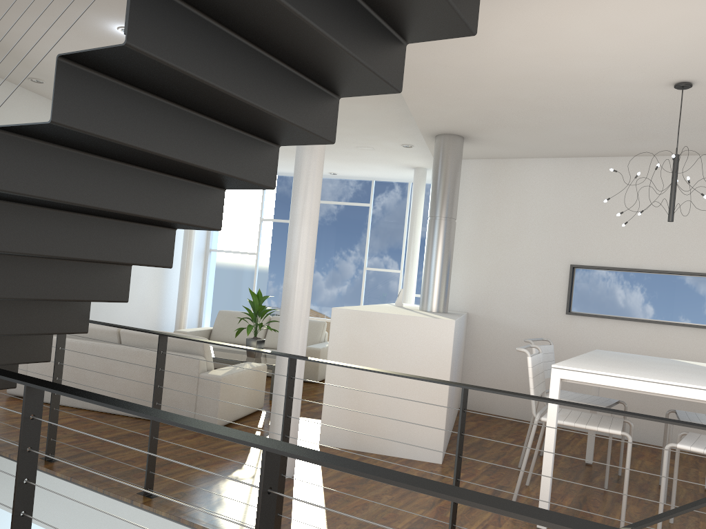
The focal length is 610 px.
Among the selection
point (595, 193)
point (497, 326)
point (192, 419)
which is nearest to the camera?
point (192, 419)

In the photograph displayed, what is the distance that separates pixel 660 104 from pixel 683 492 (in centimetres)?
222

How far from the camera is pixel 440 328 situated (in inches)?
141

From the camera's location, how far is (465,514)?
2.79 m

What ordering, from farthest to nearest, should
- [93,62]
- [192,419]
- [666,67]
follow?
[666,67] > [93,62] > [192,419]

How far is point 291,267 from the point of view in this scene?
3.06 metres

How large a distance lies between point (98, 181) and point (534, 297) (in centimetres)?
396

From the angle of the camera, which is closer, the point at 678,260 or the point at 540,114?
the point at 540,114

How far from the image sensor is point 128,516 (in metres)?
2.59

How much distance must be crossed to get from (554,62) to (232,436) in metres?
2.68

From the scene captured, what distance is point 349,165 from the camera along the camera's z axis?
733 cm

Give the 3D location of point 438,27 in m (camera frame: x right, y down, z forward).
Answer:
(0.27, -0.79, 1.91)

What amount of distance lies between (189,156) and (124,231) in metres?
0.58

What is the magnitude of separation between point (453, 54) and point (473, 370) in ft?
9.87

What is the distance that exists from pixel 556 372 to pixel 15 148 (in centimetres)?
221

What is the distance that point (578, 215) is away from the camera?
4.96m

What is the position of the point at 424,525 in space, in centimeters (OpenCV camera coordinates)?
(30, 105, 261)

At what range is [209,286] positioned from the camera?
345 inches

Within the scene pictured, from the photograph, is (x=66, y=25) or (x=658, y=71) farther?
(x=66, y=25)

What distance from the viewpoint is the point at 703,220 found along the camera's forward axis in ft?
14.9

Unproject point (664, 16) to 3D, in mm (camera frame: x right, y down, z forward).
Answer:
(1261, -1069, 2476)

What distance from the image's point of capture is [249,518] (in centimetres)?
251
